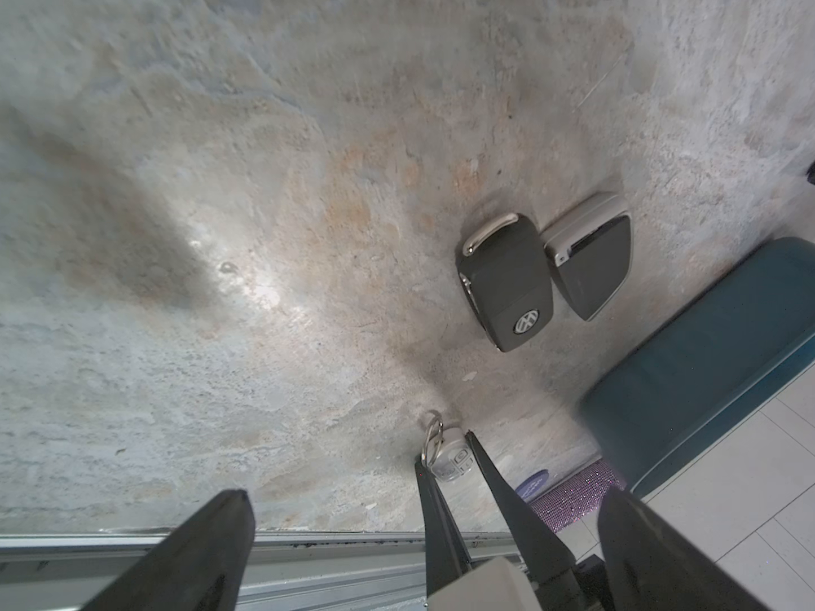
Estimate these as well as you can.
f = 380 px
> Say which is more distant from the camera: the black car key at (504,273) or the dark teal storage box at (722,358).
the dark teal storage box
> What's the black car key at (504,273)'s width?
approx. 0.034 m
